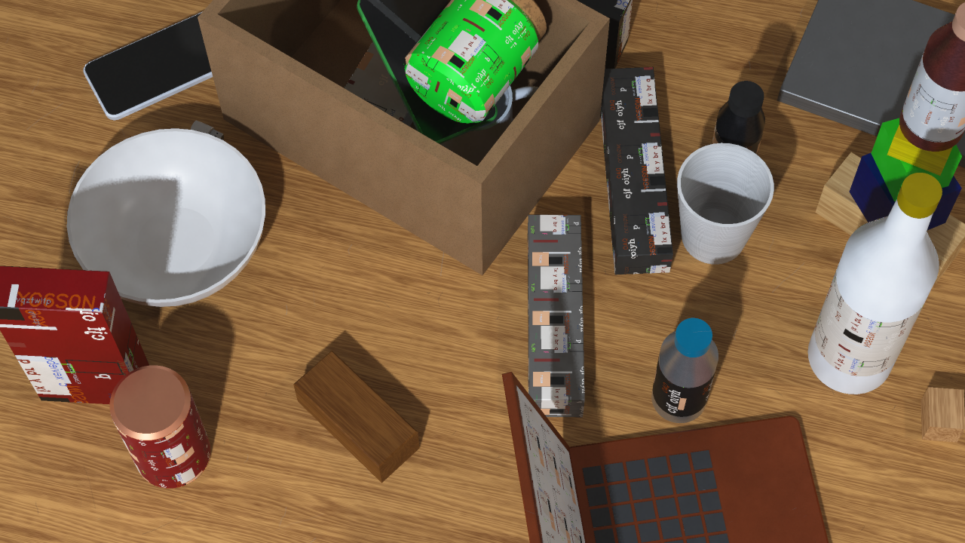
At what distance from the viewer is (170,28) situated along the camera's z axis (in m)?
1.76

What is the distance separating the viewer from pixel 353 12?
5.806 feet

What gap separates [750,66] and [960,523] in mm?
488

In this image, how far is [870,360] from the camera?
152.0 cm

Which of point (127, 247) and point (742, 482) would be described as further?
point (127, 247)

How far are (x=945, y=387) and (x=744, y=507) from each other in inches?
8.68

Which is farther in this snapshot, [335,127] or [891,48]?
[891,48]

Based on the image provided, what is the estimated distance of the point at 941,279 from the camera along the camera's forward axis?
1636 mm

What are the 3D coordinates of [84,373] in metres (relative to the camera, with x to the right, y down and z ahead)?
(-0.340, 0.087, 1.526)

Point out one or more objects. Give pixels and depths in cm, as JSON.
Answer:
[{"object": "box", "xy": [68, 332], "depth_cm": 145.0}]

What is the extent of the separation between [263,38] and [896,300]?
0.64 metres

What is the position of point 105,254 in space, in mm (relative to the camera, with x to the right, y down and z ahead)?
(-344, -15, 1634)

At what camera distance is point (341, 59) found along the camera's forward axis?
1.75 m

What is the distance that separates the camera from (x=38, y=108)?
5.659 ft

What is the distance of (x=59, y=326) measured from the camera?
1.44 m

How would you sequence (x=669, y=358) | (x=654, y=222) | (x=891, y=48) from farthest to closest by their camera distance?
(x=891, y=48)
(x=654, y=222)
(x=669, y=358)

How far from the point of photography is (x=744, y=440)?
5.098ft

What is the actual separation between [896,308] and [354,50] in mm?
608
